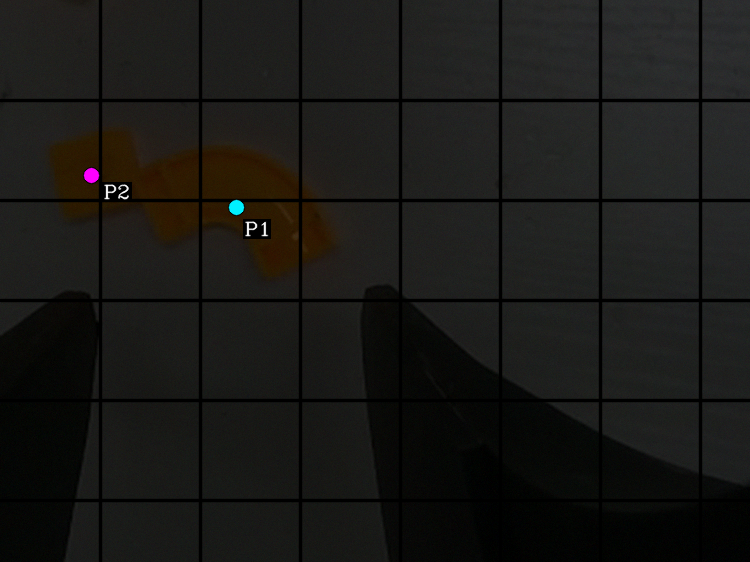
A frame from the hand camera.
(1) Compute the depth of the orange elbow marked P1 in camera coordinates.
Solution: approx. 0.184 metres
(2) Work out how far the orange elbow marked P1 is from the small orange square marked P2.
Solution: approx. 0.032 metres
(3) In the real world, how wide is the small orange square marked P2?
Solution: approx. 0.019 metres
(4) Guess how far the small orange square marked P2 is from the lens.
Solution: approx. 0.190 metres
